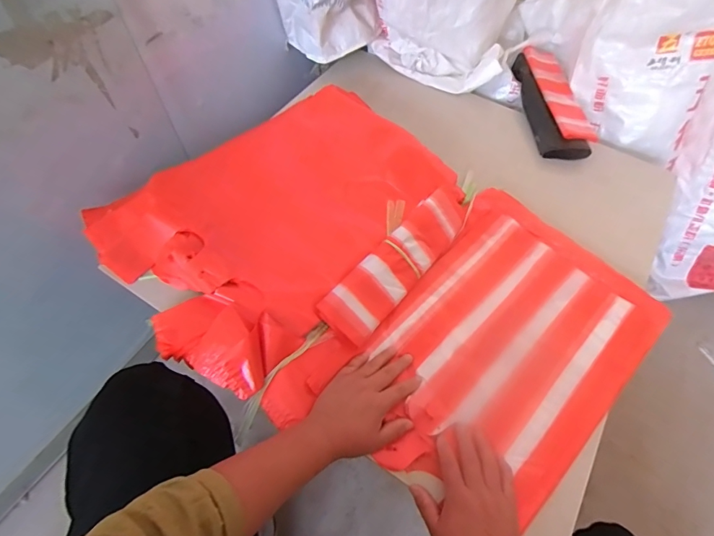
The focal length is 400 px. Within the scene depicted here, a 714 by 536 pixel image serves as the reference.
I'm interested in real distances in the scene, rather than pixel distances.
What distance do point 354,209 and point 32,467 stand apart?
88.1 centimetres

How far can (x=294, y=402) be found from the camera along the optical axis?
0.559m

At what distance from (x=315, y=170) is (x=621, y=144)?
67.3 centimetres

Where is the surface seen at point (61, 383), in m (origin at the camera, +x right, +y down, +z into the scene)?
(-0.634, 0.249, 0.867)

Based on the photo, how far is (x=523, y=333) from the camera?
2.046ft

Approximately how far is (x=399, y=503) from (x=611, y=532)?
0.443 m

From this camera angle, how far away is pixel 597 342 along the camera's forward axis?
2.024 ft

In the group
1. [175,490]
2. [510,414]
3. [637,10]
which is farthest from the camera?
[637,10]

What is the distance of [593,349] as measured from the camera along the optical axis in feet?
2.007

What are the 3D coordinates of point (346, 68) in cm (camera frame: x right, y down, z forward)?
(-2.3, -46.5, 94.4)

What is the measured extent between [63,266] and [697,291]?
1.455m

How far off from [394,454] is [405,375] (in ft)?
0.351

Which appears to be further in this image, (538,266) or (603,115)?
(603,115)

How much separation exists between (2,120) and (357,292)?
1.743 feet

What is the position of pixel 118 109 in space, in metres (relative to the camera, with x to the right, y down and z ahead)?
(-0.381, -0.252, 0.645)

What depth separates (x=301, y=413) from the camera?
55.7cm

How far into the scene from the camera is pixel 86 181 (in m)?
0.694

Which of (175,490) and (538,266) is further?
(538,266)

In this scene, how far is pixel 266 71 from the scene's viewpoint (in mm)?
902

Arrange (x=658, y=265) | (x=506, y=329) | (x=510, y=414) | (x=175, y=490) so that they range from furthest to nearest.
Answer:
(x=658, y=265), (x=506, y=329), (x=510, y=414), (x=175, y=490)

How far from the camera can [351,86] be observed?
955 mm

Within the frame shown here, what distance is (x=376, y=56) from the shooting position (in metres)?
0.947

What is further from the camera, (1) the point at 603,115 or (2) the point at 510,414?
(1) the point at 603,115
